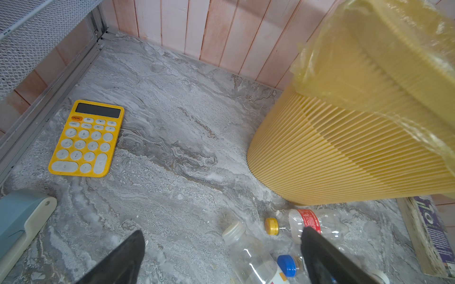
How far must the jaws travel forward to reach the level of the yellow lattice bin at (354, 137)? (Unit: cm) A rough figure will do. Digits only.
10
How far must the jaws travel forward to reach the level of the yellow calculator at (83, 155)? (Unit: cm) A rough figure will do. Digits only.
19
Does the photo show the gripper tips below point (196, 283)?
no
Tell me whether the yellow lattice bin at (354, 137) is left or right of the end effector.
right
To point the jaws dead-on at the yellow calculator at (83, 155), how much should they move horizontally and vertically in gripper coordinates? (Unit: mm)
left 244, down 51
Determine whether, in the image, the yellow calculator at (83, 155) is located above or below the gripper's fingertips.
above
